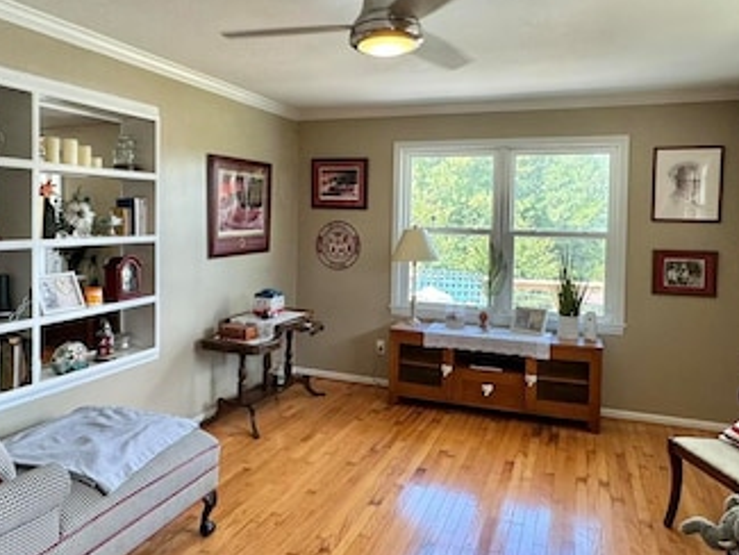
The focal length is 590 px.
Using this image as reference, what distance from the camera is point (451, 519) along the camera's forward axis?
3.01 metres

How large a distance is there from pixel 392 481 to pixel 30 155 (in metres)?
2.54

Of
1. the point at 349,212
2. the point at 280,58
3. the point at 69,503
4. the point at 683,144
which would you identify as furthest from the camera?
the point at 349,212

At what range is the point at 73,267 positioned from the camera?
3495 mm

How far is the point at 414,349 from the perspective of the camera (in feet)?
15.6

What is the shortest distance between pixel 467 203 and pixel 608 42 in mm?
1950

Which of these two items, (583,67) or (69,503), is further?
(583,67)

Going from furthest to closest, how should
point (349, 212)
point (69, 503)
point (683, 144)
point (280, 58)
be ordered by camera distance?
1. point (349, 212)
2. point (683, 144)
3. point (280, 58)
4. point (69, 503)

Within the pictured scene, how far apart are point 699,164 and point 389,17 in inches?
124

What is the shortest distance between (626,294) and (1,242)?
4.07m

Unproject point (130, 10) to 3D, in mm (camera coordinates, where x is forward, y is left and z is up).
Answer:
(2533, 1096, 1227)

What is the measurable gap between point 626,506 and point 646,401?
4.94ft

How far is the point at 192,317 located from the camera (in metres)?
3.98

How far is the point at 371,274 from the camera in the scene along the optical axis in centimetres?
513

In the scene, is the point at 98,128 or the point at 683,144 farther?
the point at 98,128

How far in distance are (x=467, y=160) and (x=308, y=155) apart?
1431mm

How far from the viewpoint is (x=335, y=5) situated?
2440mm

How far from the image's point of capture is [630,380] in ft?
14.9

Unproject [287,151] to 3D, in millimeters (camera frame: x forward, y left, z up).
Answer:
(5086, 741, 1137)

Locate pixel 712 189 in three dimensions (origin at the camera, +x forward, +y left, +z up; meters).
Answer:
(4.22, -2.38, 0.64)

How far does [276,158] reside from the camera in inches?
193

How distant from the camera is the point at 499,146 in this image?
4.69 metres

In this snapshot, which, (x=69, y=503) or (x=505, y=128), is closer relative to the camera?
(x=69, y=503)
